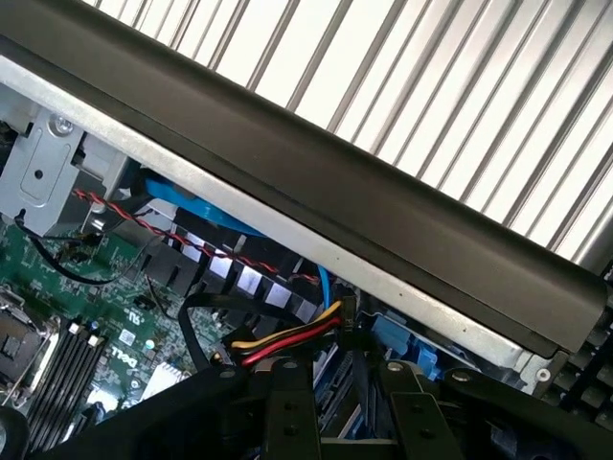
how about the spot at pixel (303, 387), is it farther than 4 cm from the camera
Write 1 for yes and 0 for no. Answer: 1
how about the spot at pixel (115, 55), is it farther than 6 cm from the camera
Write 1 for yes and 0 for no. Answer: 1
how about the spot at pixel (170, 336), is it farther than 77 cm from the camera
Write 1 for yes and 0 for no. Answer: 0
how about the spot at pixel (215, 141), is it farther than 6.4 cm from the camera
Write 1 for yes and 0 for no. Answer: 1
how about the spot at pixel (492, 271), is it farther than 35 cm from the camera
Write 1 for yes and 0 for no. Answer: 0
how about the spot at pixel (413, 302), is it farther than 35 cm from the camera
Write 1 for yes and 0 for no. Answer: 0
